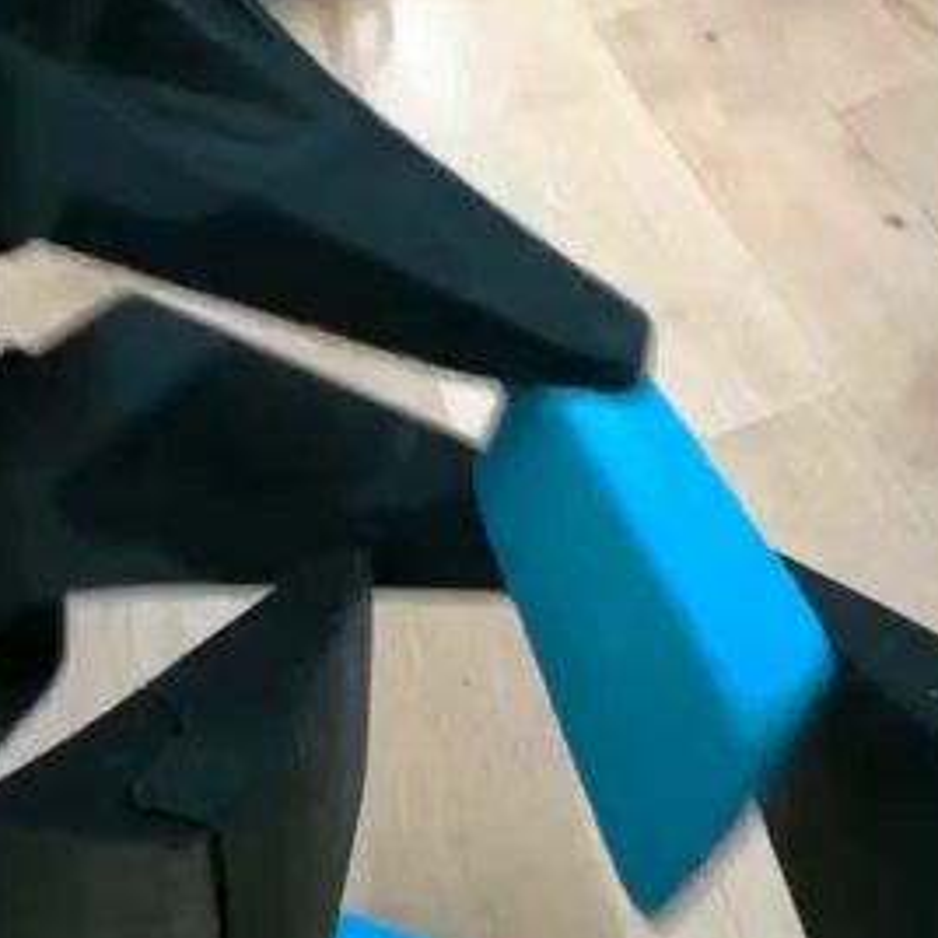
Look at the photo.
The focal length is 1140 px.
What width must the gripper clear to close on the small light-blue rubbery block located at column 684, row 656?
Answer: 20 millimeters or so.
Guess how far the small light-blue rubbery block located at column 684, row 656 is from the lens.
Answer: 73 millimeters from the camera.
